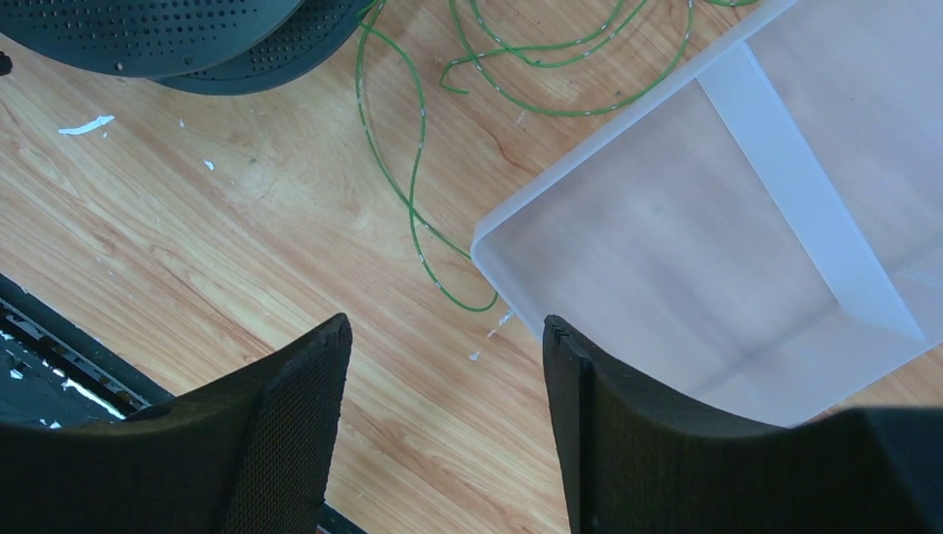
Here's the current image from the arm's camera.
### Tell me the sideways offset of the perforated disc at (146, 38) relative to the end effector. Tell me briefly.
Just about 125 millimetres to the left.

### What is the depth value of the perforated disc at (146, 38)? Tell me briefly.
About 193 millimetres from the camera.

